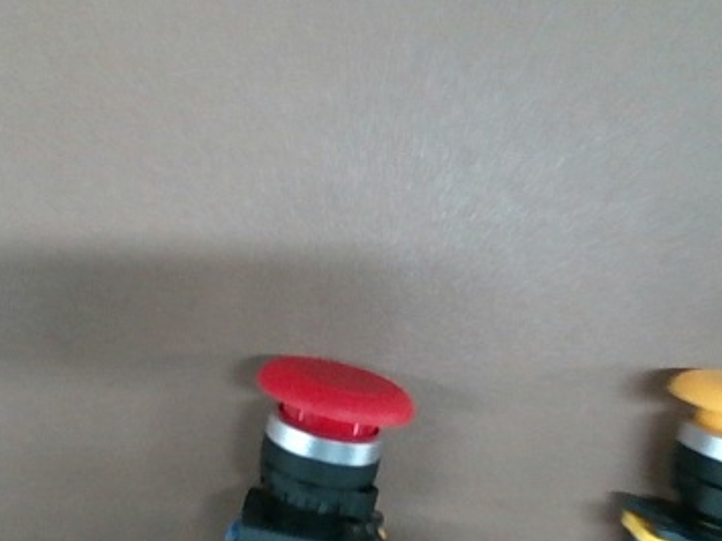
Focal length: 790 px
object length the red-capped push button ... 4 cm.
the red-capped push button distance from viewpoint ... 18 cm.
